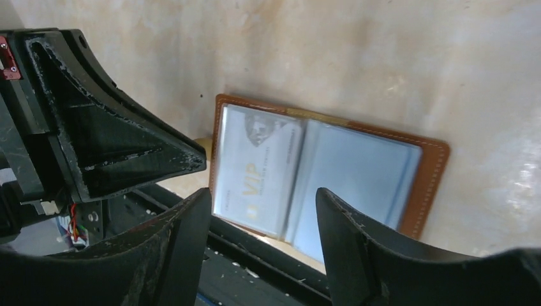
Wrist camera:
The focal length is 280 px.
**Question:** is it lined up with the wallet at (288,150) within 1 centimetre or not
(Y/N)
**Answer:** N

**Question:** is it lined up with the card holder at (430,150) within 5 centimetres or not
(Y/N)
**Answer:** N

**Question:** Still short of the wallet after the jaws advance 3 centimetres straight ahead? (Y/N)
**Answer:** Y

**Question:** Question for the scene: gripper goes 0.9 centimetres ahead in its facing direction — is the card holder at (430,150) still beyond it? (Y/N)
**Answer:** Y

